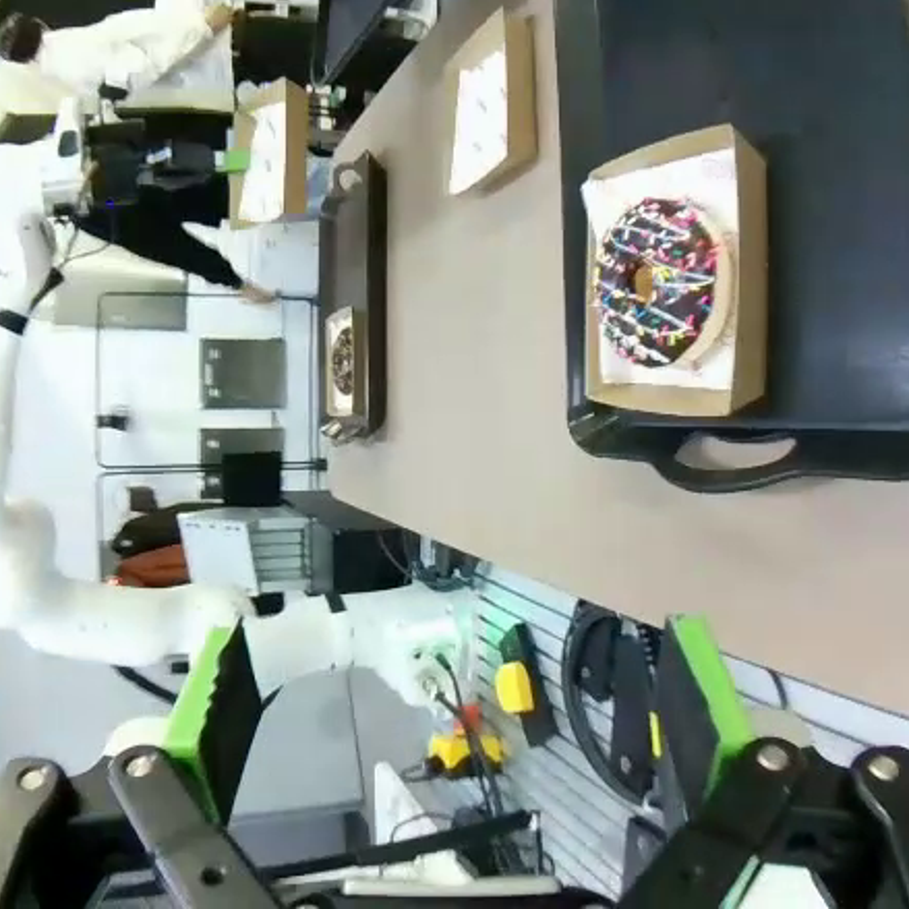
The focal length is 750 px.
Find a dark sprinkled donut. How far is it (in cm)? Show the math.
Location: (655, 257)
Edge pixels: (656, 199), (656, 365)
Size in pixels = 365 - 199 = 166 px
Real size ≈ 9.1 cm
Distance from the camera = focal length * real size / size in pixels = 750 * 9.1 / 166 = 41.1 cm
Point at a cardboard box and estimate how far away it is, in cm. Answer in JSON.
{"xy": [268, 193], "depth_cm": 72.9}
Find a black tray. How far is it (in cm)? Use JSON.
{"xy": [756, 23], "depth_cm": 34.4}
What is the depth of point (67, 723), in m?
4.094
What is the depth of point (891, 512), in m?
0.296
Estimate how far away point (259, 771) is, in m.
4.379
